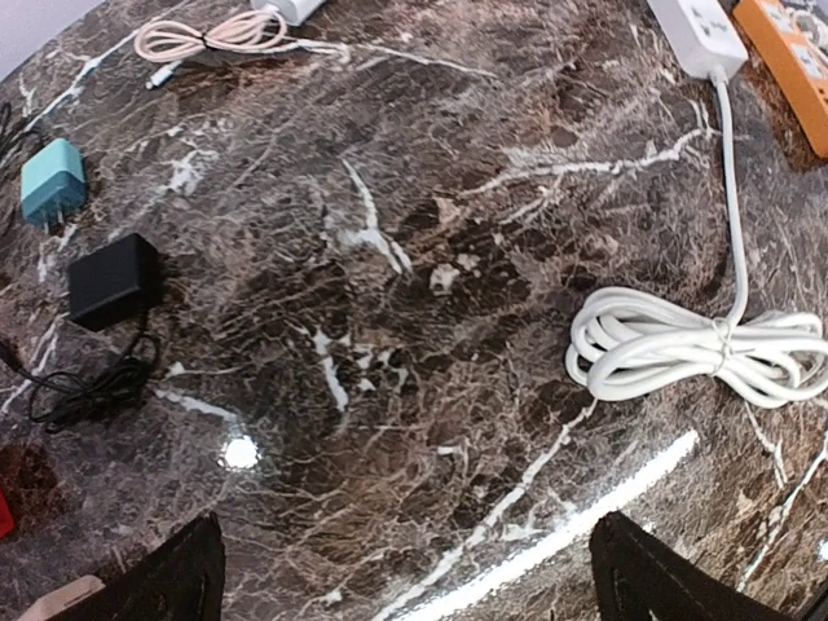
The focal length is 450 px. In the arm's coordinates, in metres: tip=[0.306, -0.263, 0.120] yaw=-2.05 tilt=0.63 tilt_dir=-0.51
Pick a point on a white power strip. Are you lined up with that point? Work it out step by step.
White power strip: at (697, 31)
Going straight down, the gripper lands at: (407, 475)
Offset right in the image ≈ 0.206 m
Offset up in the image ≈ 0.265 m
Image right, in the arm's axes = (cos(yaw), sin(yaw)) = (cos(-2.05), sin(-2.05)) = (-0.461, -0.887)
Image up, in the arm's axes = (-sin(yaw), cos(yaw)) = (0.887, -0.461)
Move = offset right · image right + offset up · image up = 0.206 · (-0.461, -0.887) + 0.265 · (0.887, -0.461) = (0.140, -0.305) m
New position = tip + move = (0.306, -0.263) + (0.140, -0.305) = (0.446, -0.568) m
Distance to move = √(0.140² + (-0.305)²) = 0.336 m
Lined up (within 0.02 m)? 0.336 ≥ 0.02, so no
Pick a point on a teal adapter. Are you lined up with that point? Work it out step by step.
Teal adapter: at (52, 181)
Going straight down, the gripper lands at: (407, 475)
Offset right in the image ≈ -0.210 m
Offset up in the image ≈ 0.156 m
Image right, in the arm's axes = (cos(yaw), sin(yaw)) = (cos(-2.05), sin(-2.05)) = (-0.461, -0.887)
Image up, in the arm's axes = (-sin(yaw), cos(yaw)) = (0.887, -0.461)
Move = offset right · image right + offset up · image up = -0.210 · (-0.461, -0.887) + 0.156 · (0.887, -0.461) = (0.235, 0.114) m
New position = tip + move = (0.306, -0.263) + (0.235, 0.114) = (0.541, -0.149) m
Distance to move = √(0.235² + 0.114²) = 0.261 m
Lined up (within 0.02 m)? 0.261 ≥ 0.02, so no
